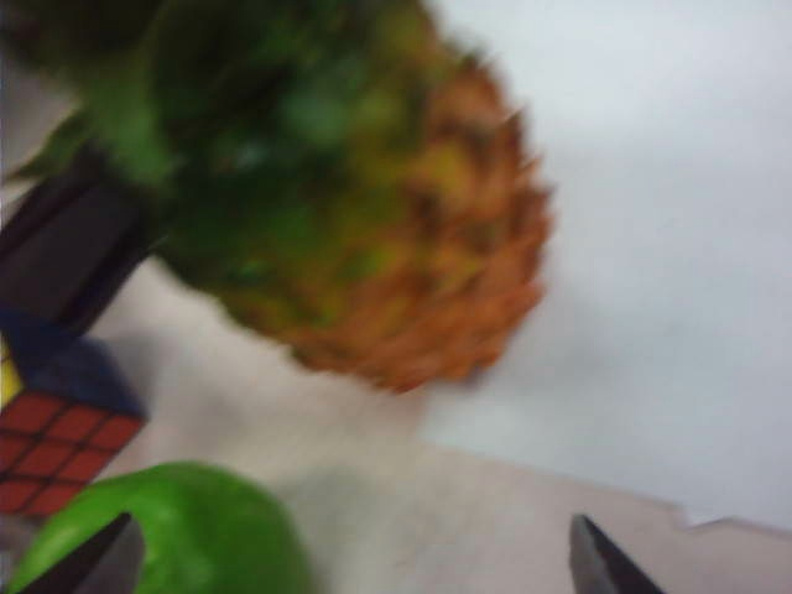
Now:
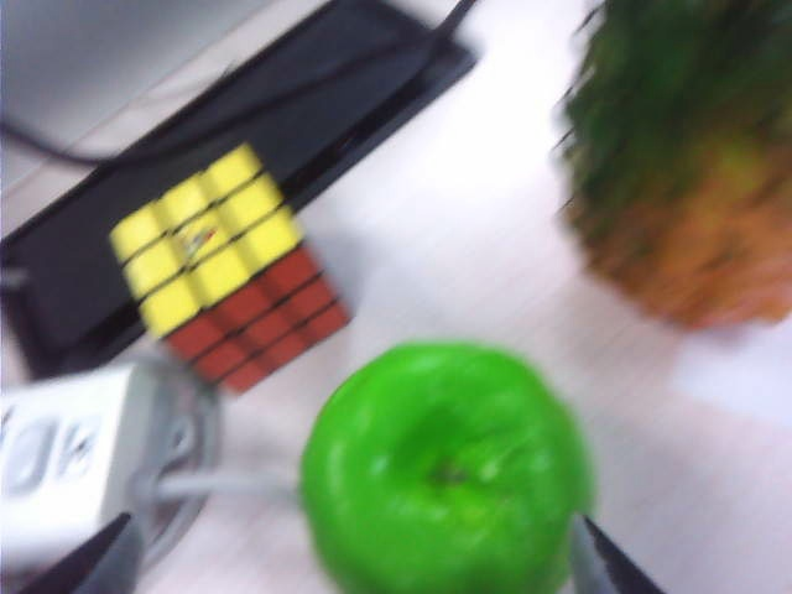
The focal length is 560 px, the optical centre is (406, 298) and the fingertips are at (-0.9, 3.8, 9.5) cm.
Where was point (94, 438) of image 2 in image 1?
out of view
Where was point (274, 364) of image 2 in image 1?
[78, 481]
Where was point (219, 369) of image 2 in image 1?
[16, 501]
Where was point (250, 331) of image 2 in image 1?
[18, 470]
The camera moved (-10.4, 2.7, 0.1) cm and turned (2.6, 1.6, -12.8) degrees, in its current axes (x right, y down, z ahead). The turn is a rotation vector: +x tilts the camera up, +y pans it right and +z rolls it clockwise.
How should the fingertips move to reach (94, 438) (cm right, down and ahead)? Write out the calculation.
Same point in image 1: out of view, so can't triangulate
Estimated depth ≈ 18.1 cm
Right of the camera = (x - centre x) · depth / focal length = (94 - 406) · 18.1 / 560 = -10.1 cm
Down from the camera = (y - centre y) · depth / focal length = (438 - 298) · 18.1 / 560 = 4.5 cm
Offset = (right, down, depth) - fingertips = (-10.1, 4.5, 18.1) - (-0.9, 3.8, 9.5) = (-9.2, 0.7, 8.6) cm
Would the fingertips close on that exact spot? no
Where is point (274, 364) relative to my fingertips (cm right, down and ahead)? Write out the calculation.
Same point in image 1: (78, 481)
Lens distortion: small
Corrected for the turn = (78, 481) rotated by (-2.6, -1.6, 12.8) degrees = (16, 431)
Shift in x = 16 - 274 = -258 px
Pixels from centre = 16 - 406 = -390 px
Depth = (focal length · move right - pixels from centre · move ahead) / shift = (560 · (-10.4) - (-390) · 0.1) / (-258) = (-5824 - (-39)) / (-258) = -5785 / (-258) = 22.4 cm
Right of the camera = (x - centre x) · depth / focal length = (274 - 406) · 22.4 / 560 = -5.3 cm
Down from the camera = (y - centre y) · depth / focal length = (364 - 298) · 22.4 / 560 = 2.6 cm
Offset = (right, down, depth) - fingertips = (-5.3, 2.6, 22.4) - (-0.9, 3.8, 9.5) = (-4.4, -1.2, 12.9) cm
Would the fingertips close on that exact spot? no
